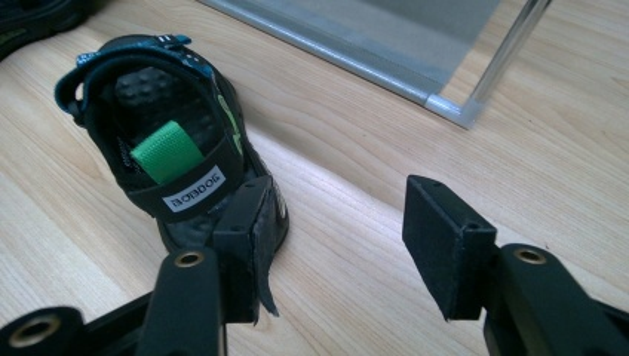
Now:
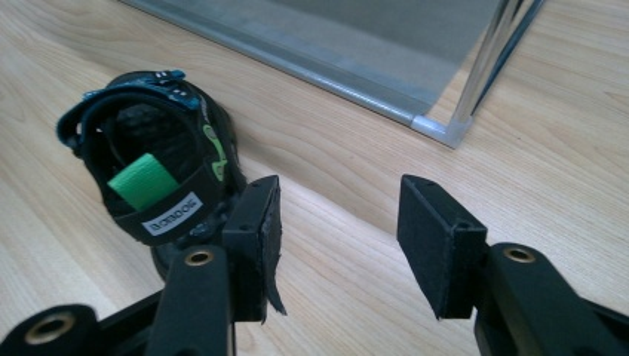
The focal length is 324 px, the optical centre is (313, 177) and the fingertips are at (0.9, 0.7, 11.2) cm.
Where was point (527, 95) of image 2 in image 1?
[538, 78]
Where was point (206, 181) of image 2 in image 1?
[230, 155]
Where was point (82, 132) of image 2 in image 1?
[83, 97]
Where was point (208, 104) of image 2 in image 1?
[215, 74]
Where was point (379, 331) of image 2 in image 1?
[397, 310]
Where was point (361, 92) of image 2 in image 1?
[373, 69]
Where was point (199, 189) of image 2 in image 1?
[223, 162]
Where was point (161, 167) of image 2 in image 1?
[187, 137]
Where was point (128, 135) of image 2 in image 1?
[126, 104]
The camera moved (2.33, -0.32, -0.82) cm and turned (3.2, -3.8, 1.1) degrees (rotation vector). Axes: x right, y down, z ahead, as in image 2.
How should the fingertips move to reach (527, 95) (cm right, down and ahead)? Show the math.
In image 1: (538, 78)
Lens distortion: small
Without the rotation = (538, 78) rotated by (-3.2, 3.8, -1.1) degrees = (565, 88)
Parallax in x = 565 − 527 = 38 px
Pixels from centre = 565 − 313 = 252 px
Depth = (focal length × move right − pixels from centre × move ahead) / parallax = (324 × 2.33 − 252 × (-0.82)) / 38 = (754.92 − (-206.64)) / 38 = 961.56 / 38 = 25.3 cm
Right of the camera ≈ 16.9 cm
Down from the camera ≈ -6.5 cm
Offset = (right, down, depth) − fingertips = (16.9, -6.5, 25.3) − (0.9, 0.7, 11.2) = (16.0, -7.2, 14.1) cm
Would the fingertips close on that exact spot? no
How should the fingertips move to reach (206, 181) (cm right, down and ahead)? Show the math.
In image 1: (230, 155)
Lens distortion: small
Without the rotation = (230, 155) rotated by (-3.2, 3.8, -1.1) degrees = (252, 175)
Parallax in x = 252 − 206 = 46 px
Pixels from centre = 252 − 313 = -61 px
Depth = (focal length × move right − pixels from centre × move ahead) / parallax = (324 × 2.33 − (-61) × (-0.82)) / 46 = (754.92 − 50.02) / 46 = 704.9 / 46 = 15.3 cm
Right of the camera = (x − centre x) × depth / focal length = (206 − 313) × 15.3 / 324 = -5.1 cm
Down from the camera = (y − centre y) × depth / focal length = (181 − 177) × 15.3 / 324 = 0.2 cm
Offset = (right, down, depth) − fingertips = (-5.1, 0.2, 15.3) − (0.9, 0.7, 11.2) = (-6.0, -0.5, 4.1) cm
Would the fingertips close on that exact spot? no
